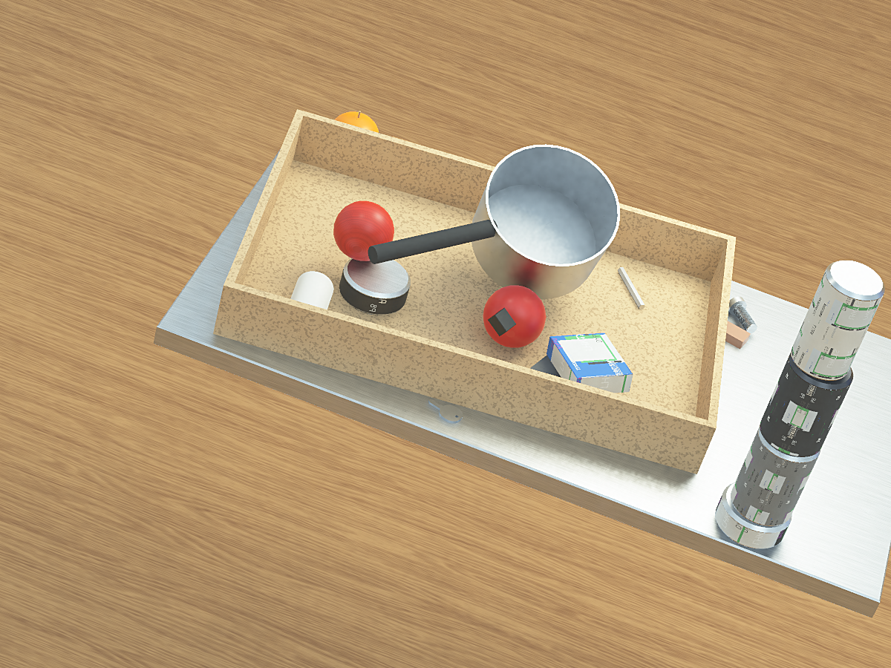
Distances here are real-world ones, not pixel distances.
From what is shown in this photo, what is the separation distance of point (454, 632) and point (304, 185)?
770 mm

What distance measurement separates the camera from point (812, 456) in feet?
8.06

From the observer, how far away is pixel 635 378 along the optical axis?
272.1 cm

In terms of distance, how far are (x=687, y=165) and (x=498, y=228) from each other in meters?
1.69

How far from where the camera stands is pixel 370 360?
2590 millimetres

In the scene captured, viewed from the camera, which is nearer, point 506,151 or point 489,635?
point 489,635

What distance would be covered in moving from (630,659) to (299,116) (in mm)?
1004

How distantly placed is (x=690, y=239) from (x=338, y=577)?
79.8 cm

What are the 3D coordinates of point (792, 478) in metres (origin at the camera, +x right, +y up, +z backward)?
(0.390, -0.162, -2.465)

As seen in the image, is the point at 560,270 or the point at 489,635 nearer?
the point at 560,270

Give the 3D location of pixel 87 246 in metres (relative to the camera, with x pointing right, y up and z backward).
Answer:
(-0.611, 0.149, -3.750)

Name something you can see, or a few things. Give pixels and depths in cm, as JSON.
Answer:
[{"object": "can", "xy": [837, 320], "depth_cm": 232.8}]

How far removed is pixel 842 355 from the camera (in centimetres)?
235.6

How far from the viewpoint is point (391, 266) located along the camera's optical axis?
107.24 inches

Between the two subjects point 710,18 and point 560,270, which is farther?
point 710,18

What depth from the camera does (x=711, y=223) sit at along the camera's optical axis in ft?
13.93

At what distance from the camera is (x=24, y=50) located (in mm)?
4155

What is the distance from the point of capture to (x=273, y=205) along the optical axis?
2810mm
